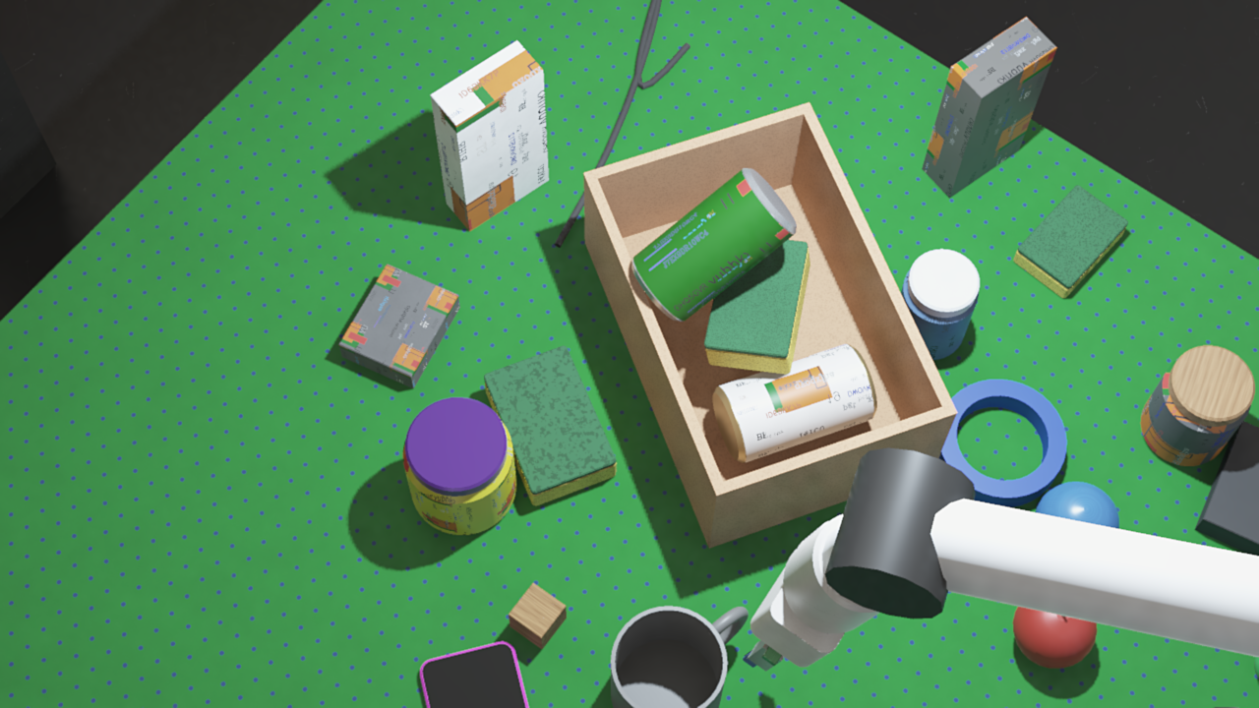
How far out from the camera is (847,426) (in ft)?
5.246

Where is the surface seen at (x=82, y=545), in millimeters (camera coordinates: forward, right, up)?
(1583, -444, -155)

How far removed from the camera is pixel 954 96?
1.617 m

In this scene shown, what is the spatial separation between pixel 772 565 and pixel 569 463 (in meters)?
0.184

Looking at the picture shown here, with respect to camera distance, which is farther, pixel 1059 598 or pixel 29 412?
pixel 29 412

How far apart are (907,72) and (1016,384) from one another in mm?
332

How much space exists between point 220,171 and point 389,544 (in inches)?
15.24

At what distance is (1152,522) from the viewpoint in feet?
5.256

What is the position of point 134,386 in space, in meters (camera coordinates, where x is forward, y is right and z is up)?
(1.643, -0.417, -0.028)

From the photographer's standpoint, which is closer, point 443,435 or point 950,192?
point 443,435

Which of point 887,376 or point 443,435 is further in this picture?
point 887,376

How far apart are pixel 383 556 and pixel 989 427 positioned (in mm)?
515

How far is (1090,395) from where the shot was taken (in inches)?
64.96

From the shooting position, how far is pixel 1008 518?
115.1cm

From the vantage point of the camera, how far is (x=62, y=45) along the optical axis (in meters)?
2.842

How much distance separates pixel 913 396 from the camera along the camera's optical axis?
1.579m

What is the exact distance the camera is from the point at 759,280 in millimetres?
1582

